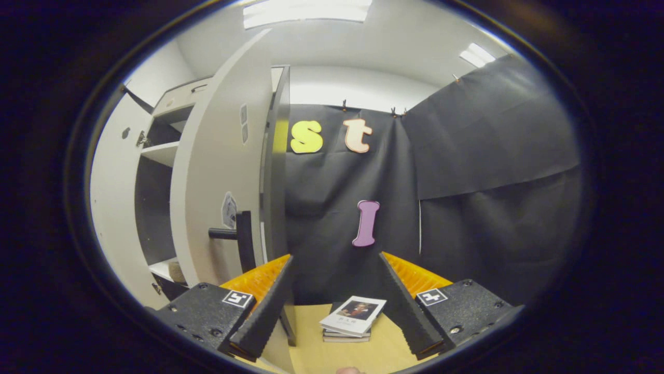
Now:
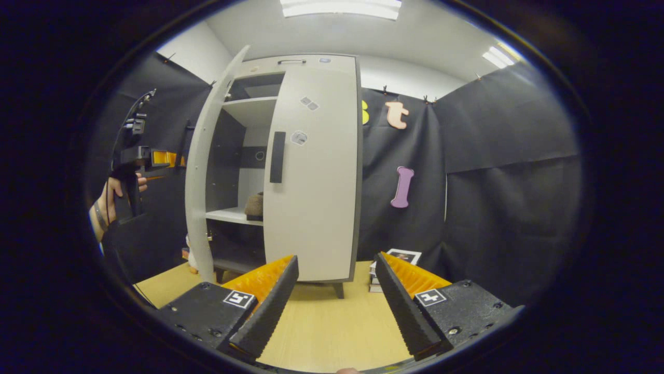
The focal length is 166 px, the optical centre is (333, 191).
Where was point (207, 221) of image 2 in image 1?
[152, 274]
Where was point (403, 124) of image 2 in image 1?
[365, 147]
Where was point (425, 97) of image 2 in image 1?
[393, 110]
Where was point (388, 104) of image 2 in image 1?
[347, 122]
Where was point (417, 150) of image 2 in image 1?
[384, 176]
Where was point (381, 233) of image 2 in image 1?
[342, 277]
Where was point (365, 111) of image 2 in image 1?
[318, 135]
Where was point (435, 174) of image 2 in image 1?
[406, 203]
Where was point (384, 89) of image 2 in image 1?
[343, 104]
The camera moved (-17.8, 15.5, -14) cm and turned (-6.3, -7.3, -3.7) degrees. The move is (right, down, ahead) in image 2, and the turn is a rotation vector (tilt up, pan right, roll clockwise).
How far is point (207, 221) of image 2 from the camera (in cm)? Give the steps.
In image 1: (152, 274)
Lens distortion: too large to triangulate
Depth: about 43.5 cm
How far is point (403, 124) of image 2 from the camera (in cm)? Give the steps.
In image 1: (365, 147)
Lens distortion: too large to triangulate
Depth: about 109.7 cm
